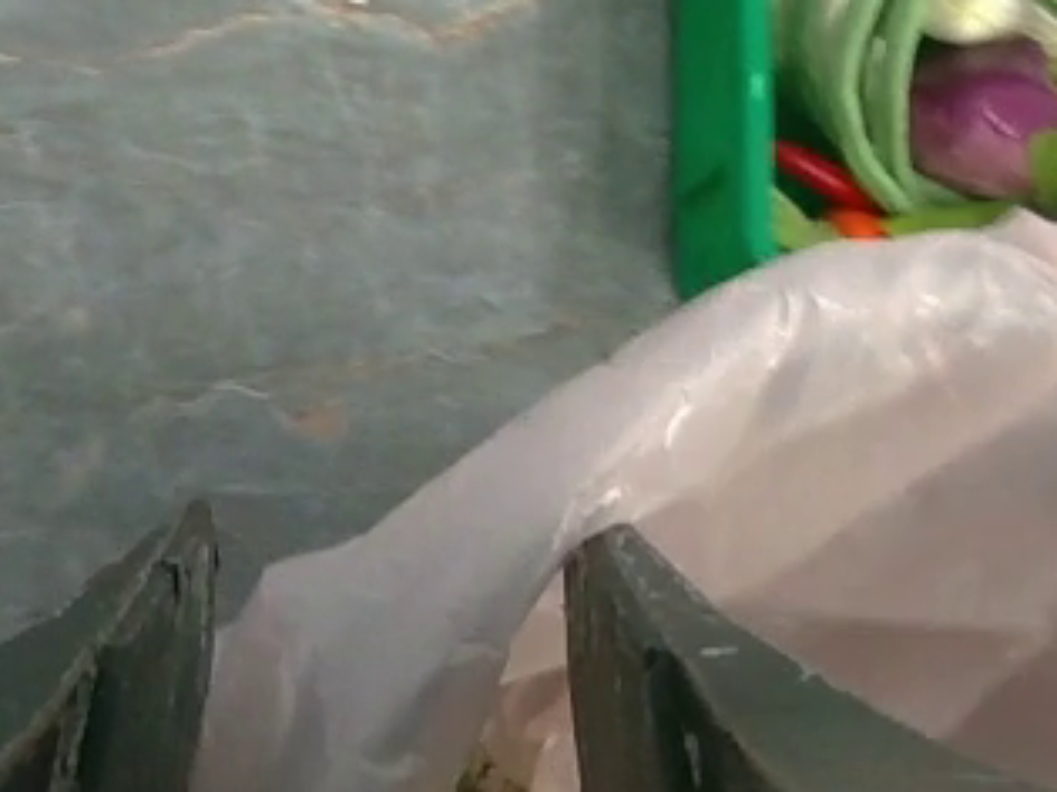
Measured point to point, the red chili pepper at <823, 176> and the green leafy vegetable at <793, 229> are 2.7 centimetres apart.
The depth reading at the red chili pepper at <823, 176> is 49.6 centimetres.
